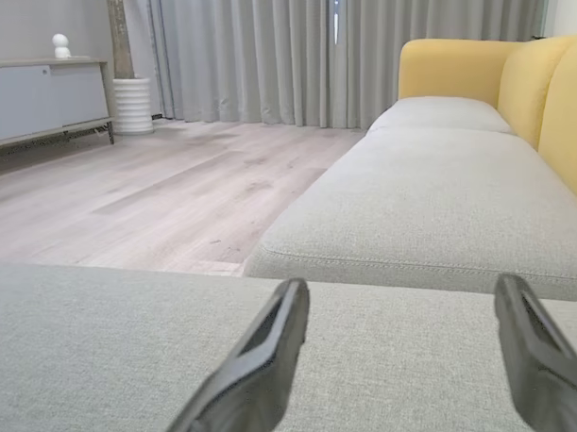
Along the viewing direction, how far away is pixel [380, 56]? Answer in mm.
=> Pixel [380, 56] sits about 3456 mm away.
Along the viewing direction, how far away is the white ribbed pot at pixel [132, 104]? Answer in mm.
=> The white ribbed pot at pixel [132, 104] sits about 3319 mm away.
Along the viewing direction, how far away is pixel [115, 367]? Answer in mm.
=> Pixel [115, 367] sits about 344 mm away.
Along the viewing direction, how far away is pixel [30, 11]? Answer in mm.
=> Pixel [30, 11] sits about 2958 mm away.
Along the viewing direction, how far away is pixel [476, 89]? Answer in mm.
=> Pixel [476, 89] sits about 2515 mm away.
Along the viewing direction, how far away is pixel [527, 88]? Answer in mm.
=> Pixel [527, 88] sits about 1605 mm away.
